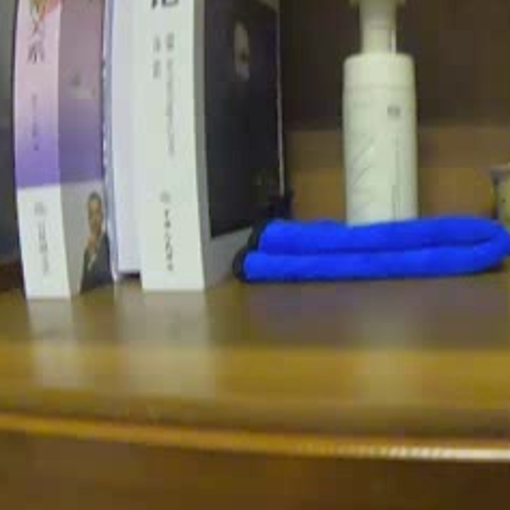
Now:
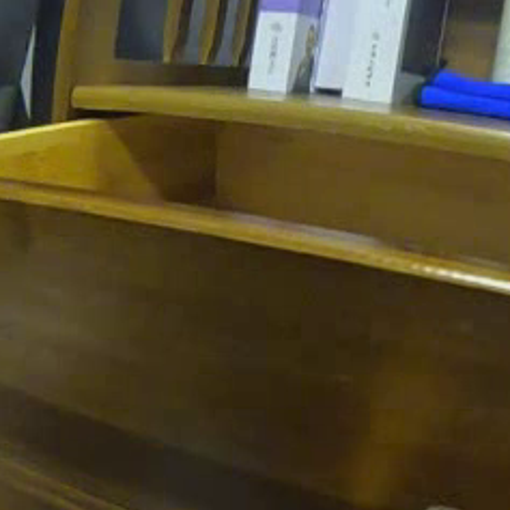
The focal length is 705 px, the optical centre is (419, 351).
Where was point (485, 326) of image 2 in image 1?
moved
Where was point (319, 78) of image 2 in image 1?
[120, 260]
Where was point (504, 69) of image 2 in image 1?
[359, 197]
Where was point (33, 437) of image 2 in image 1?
moved
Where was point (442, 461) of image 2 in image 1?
moved
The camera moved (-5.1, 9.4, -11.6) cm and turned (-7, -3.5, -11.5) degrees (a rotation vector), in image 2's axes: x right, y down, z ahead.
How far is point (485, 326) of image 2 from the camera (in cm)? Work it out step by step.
Same point in image 1: it moved, so can't triangulate
Estimated depth ≈ 13.1 cm
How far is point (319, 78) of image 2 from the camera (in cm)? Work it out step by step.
Same point in image 1: (120, 260)
Lens distortion: too large to triangulate
Estimated depth ≈ 47.0 cm
